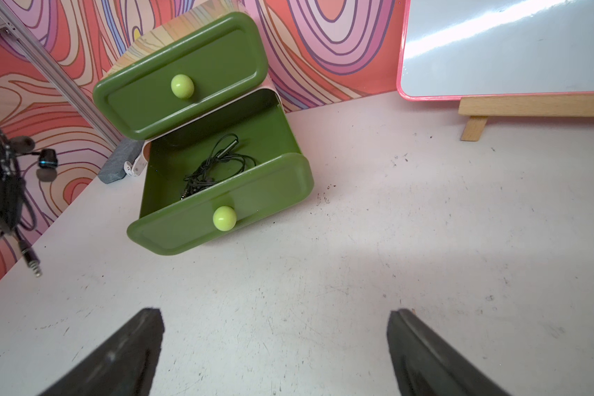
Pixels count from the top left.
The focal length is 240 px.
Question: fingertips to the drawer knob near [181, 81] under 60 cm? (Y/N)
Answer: Y.

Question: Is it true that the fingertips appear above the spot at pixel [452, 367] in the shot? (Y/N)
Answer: Y.

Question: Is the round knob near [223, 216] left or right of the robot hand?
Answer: Left.

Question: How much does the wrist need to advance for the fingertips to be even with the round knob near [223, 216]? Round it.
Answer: 15 cm.

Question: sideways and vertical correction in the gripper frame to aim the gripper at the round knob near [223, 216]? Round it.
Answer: 6 cm to the left; 5 cm down.

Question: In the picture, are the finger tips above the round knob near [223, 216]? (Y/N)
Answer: N.

